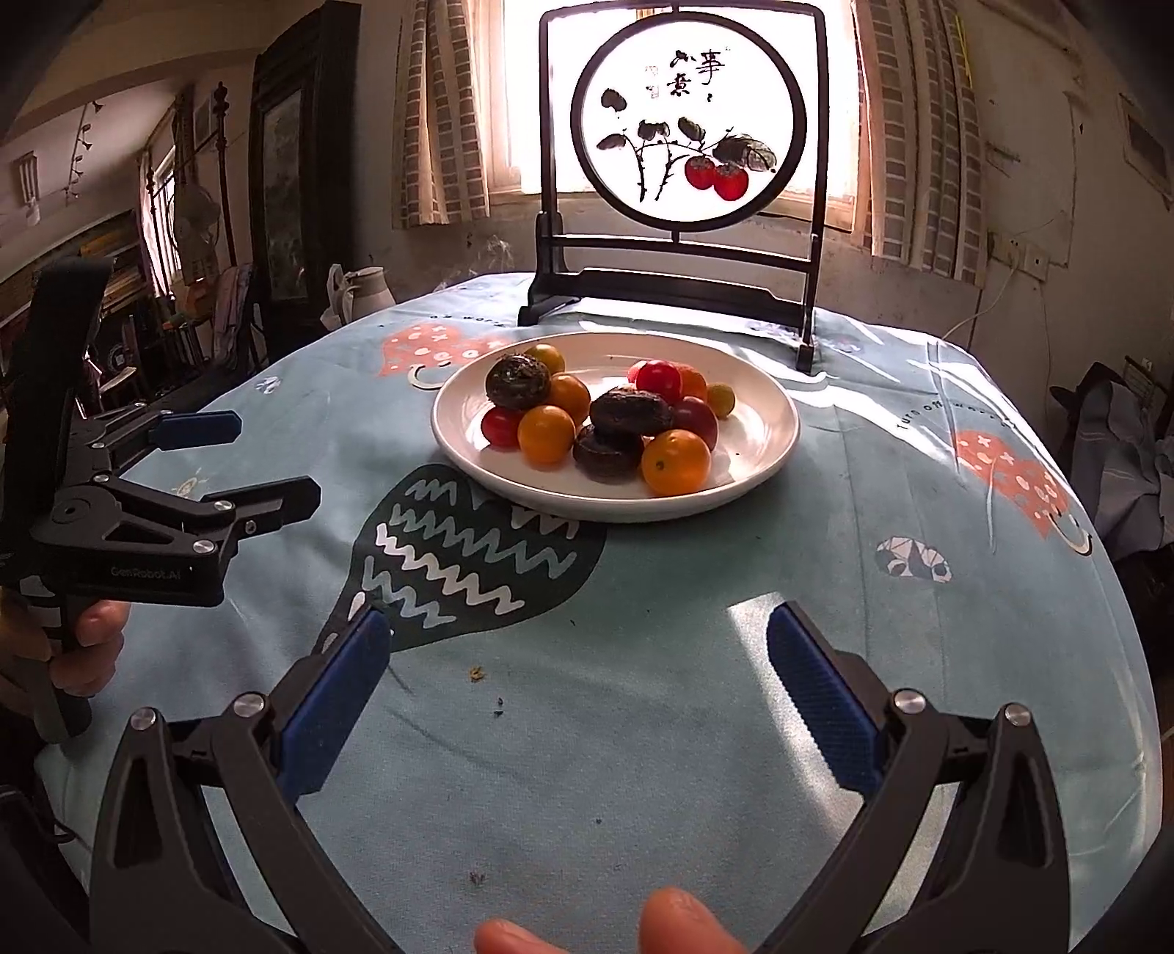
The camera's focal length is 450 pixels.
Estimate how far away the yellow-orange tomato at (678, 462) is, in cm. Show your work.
Actual size: about 3.7 cm
Edge pixels: (640, 462), (709, 462)
Size in the image = 709 - 640 = 69 px
Distance from the camera = focal length * actual size / size in the image = 450 * 3.7 / 69 = 24.1 cm
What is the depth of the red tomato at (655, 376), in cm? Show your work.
Actual size: about 2.9 cm
Edge pixels: (639, 368), (681, 389)
Size in the image = sqrt((681 - 639)^2 + (389 - 368)^2) = 47 px
Distance from the camera = focal length * actual size / size in the image = 450 * 2.9 / 47 = 27.8 cm
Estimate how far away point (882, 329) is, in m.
0.539
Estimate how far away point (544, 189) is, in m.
0.501
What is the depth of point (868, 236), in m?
0.735
